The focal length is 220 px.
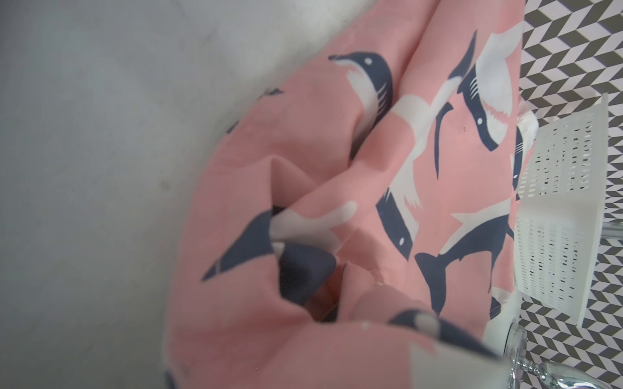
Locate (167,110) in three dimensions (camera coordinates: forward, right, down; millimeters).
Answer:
(61, -43, -24)

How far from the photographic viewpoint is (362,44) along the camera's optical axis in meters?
0.09

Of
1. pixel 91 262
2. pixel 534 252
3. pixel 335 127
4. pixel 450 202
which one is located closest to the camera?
pixel 91 262

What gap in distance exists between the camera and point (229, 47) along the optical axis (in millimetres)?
70

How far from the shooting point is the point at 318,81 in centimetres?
8.2

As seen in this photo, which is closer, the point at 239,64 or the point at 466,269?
the point at 239,64

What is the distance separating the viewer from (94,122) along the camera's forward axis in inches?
2.03

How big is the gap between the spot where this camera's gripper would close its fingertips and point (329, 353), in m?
0.05

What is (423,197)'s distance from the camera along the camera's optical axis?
140 mm

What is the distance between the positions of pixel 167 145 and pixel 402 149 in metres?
0.08

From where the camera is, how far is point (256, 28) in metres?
0.07

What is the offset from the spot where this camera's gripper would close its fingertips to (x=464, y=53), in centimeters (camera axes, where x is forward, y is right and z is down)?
(0.8, 6.8, -11.7)

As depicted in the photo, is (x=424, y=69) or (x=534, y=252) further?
(x=534, y=252)

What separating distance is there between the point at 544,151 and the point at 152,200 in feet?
1.75

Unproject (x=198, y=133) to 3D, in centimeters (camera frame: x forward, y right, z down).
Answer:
(6.6, -3.8, -2.0)

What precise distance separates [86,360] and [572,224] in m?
0.48

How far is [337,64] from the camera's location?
8.5 centimetres

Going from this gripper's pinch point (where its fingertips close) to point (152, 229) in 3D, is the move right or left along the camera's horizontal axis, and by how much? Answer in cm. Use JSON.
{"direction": "left", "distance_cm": 4.8}

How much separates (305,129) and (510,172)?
20.9cm

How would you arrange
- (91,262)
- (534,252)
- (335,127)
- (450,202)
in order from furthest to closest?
(534,252) → (450,202) → (335,127) → (91,262)

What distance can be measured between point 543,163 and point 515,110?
0.856 ft

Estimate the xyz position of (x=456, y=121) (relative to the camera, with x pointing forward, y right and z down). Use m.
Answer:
(0.151, 0.093, -0.053)

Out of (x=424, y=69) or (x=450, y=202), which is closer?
(x=424, y=69)

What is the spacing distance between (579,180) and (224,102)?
0.46 meters

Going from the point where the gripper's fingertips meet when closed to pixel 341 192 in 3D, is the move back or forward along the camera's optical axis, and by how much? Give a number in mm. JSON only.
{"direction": "back", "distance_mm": 21}

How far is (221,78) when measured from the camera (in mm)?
69

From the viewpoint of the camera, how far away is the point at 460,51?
10.2 centimetres
